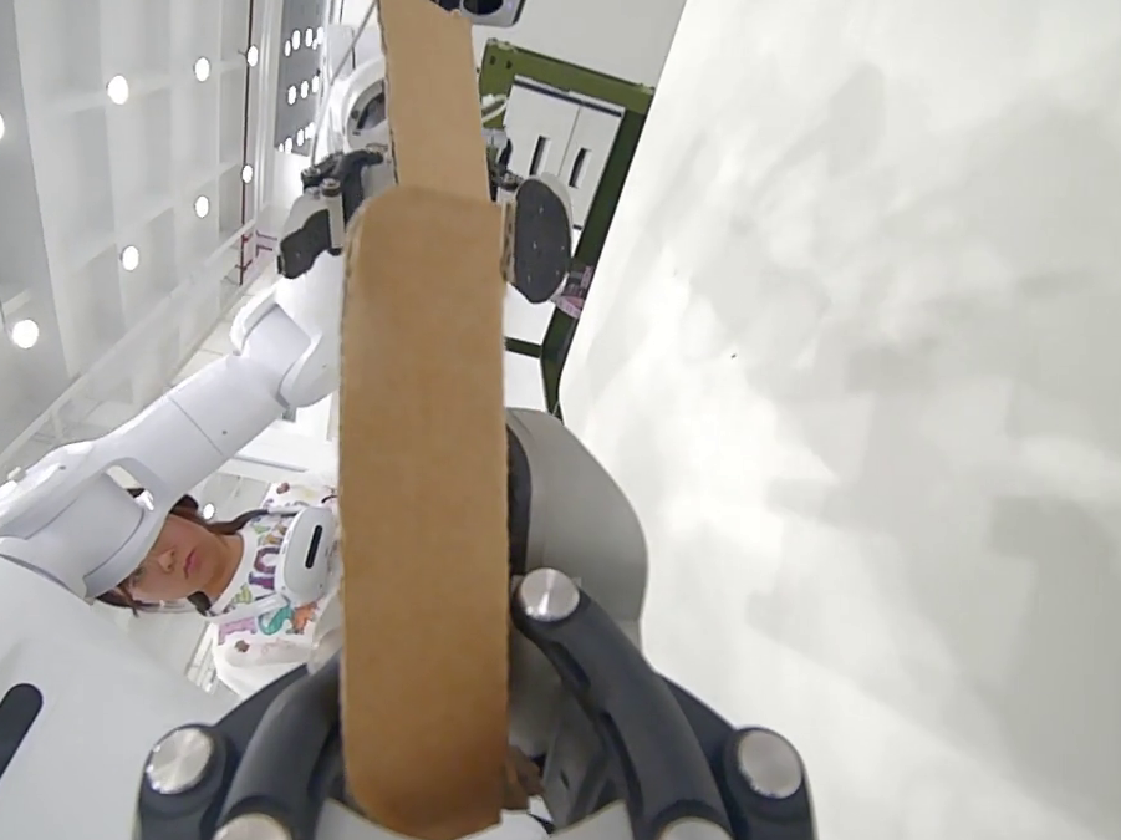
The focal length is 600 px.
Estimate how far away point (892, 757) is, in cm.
20.1
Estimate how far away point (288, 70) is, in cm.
628.8
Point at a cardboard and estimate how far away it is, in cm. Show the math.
Pixel: (424, 254)
Edge pixels: (341, 410), (503, 409)
Size in the image = √((503 - 341)² + (410 - 409)²) = 162 px
Real size ≈ 2.1 cm
Distance = focal length × real size / size in the image = 600 × 2.1 / 162 = 7.8 cm
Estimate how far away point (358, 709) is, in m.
0.073
